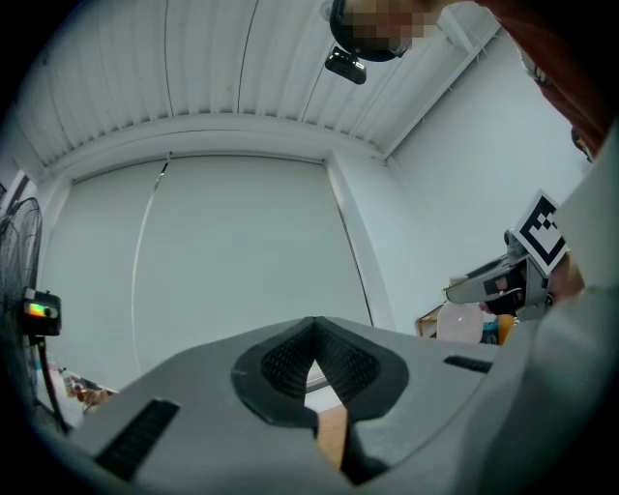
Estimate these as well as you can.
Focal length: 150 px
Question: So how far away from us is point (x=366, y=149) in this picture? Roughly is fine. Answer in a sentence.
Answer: The range from the camera to point (x=366, y=149) is 177 centimetres.

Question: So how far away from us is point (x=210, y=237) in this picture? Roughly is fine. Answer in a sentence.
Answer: The range from the camera to point (x=210, y=237) is 94 centimetres.

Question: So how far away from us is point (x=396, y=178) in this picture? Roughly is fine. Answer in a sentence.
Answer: The range from the camera to point (x=396, y=178) is 191 centimetres.

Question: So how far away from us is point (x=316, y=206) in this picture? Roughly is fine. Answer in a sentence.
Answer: The range from the camera to point (x=316, y=206) is 140 centimetres.

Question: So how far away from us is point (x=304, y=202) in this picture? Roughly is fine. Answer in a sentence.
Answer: The range from the camera to point (x=304, y=202) is 136 centimetres.

